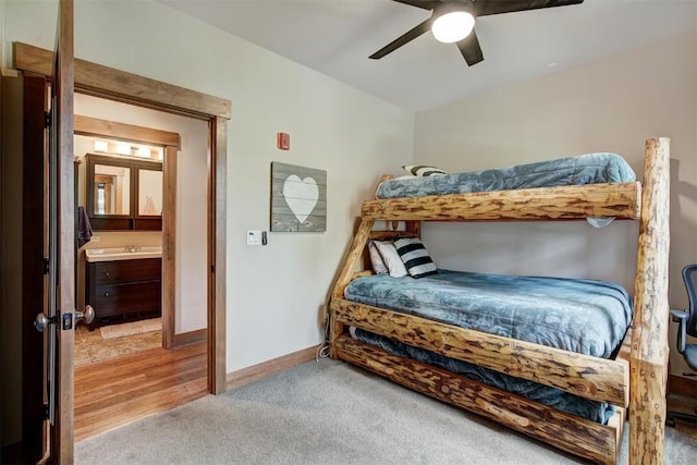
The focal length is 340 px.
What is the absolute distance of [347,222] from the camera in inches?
133

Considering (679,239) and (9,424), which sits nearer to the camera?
(9,424)

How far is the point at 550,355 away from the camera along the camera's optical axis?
1.79 meters

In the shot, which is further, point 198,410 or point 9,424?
point 198,410

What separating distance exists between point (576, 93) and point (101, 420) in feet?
14.2

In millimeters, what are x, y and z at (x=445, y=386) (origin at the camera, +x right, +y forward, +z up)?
(657, 2260, -1035)

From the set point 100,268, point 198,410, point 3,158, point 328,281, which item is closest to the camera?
point 3,158

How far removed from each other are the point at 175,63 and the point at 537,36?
8.31ft

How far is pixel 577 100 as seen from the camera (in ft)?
9.48

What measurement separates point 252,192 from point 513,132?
254 centimetres

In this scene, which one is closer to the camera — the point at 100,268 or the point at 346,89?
the point at 346,89

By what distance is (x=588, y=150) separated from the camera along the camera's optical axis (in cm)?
283

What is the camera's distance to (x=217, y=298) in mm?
2432

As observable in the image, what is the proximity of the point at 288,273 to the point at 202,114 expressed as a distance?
1.39m

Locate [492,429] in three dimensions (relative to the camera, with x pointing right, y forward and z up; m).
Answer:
(0.88, 2.04, -1.20)

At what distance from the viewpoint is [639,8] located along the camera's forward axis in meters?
2.12

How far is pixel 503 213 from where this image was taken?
2221mm

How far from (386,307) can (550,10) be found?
89.5 inches

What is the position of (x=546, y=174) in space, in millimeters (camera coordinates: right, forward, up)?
(1240, 2104, 362)

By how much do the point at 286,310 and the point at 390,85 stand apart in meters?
2.36

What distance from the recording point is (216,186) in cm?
240

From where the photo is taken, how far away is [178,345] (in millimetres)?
3416

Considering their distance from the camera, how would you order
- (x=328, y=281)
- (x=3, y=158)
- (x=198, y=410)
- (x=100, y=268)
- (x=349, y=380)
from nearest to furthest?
(x=3, y=158)
(x=198, y=410)
(x=349, y=380)
(x=328, y=281)
(x=100, y=268)
